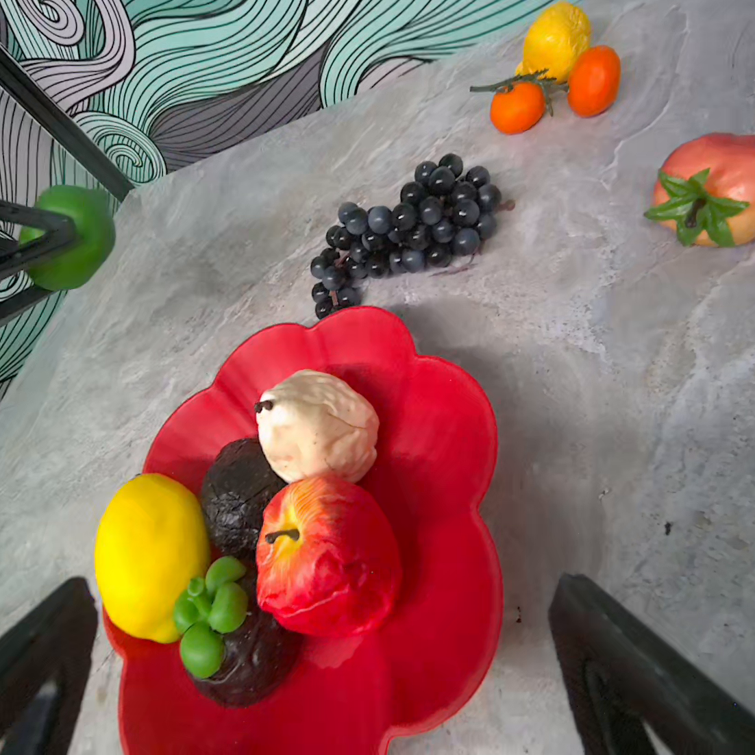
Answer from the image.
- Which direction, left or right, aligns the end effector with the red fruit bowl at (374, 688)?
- My answer: right.
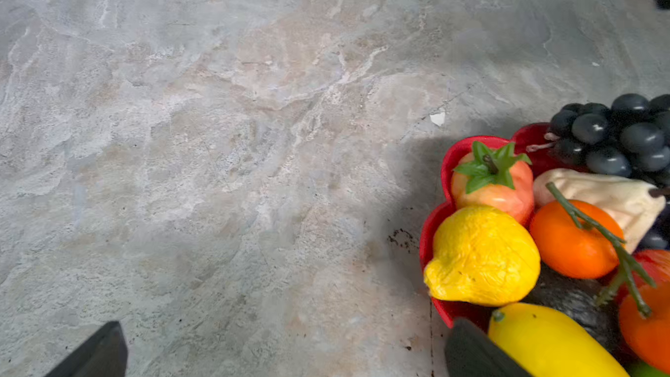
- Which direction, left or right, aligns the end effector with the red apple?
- My answer: right.
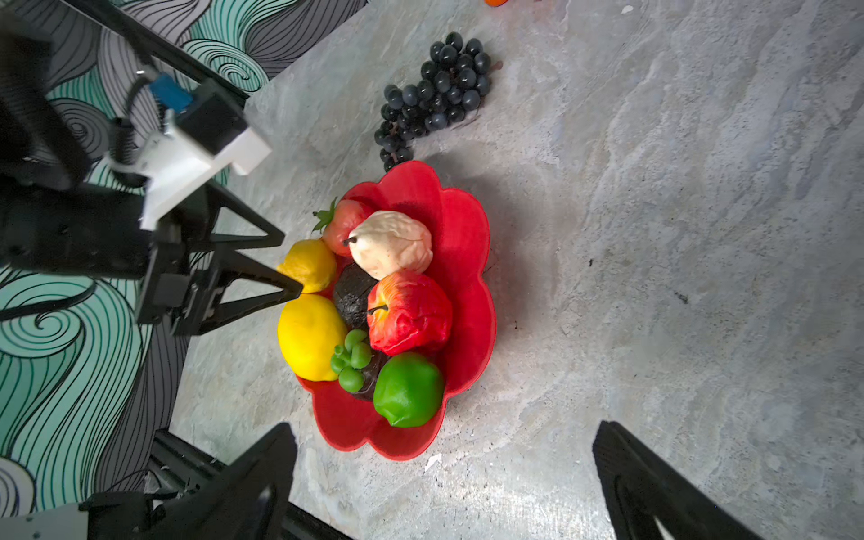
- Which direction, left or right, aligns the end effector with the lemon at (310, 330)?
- My answer: left.
